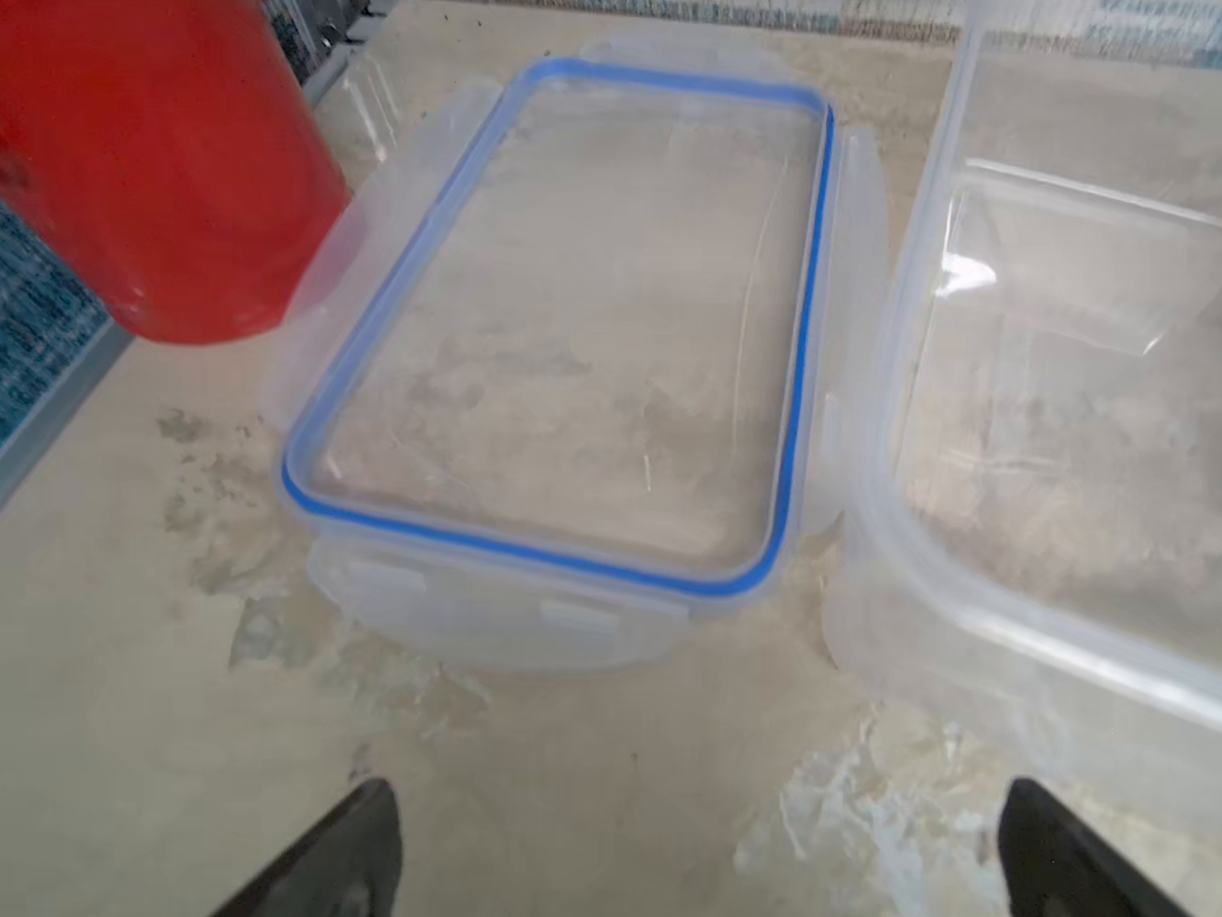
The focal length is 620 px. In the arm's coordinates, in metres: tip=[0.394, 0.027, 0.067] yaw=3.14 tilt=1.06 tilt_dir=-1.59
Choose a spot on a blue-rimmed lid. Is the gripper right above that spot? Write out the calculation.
Blue-rimmed lid: at (557, 408)
Where the gripper would land: (698, 835)
Offset right in the picture ≈ -0.045 m
Offset up in the picture ≈ 0.113 m
Picture right, in the arm's axes = (cos(yaw), sin(yaw)) = (cos(3.14), sin(3.14)) = (-1.000, 0.002)
Picture up, in the arm's axes = (-sin(yaw), cos(yaw)) = (-0.002, -1.000)
Move = offset right × picture right + offset up × picture up = -0.045 × (-1.000, 0.002) + 0.113 × (-0.002, -1.000) = (0.045, -0.113) m
Goal = tip + move = (0.394, 0.027) + (0.045, -0.113) = (0.439, -0.086) m
Length of the move = √(0.045² + (-0.113)²) = 0.122 m
Lined up (within 0.02 m)? 0.122 ≥ 0.02, so no
